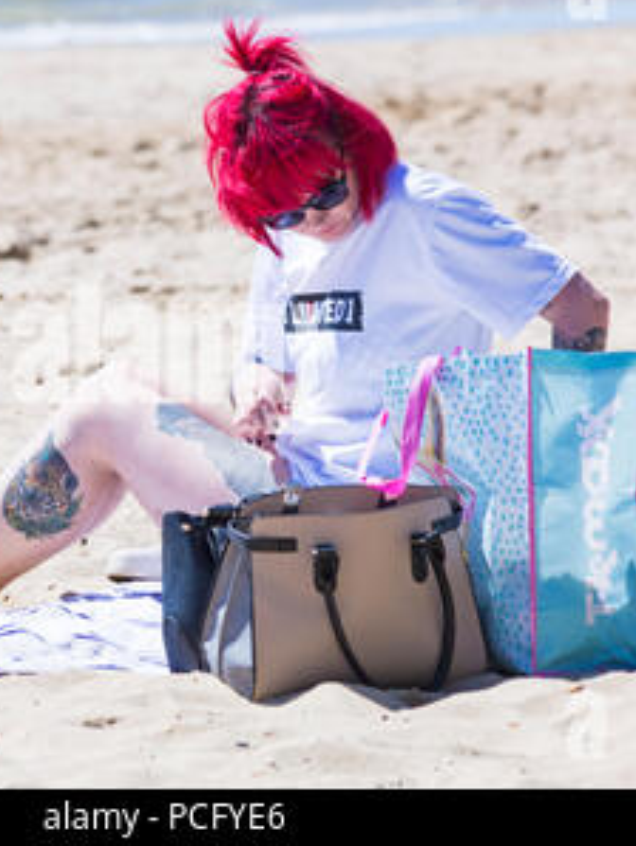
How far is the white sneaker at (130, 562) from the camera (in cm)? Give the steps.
Edge pixels: (106, 567), (161, 565)
True span across the view ≈ 11.6 cm
Apparent span = √((161 - 106)² + (567 - 565)²) = 55 px
Focal length ≈ 3650 px
Depth = focal length × true span / apparent span = 3650 × 11.6 / 55 = 769.8 cm
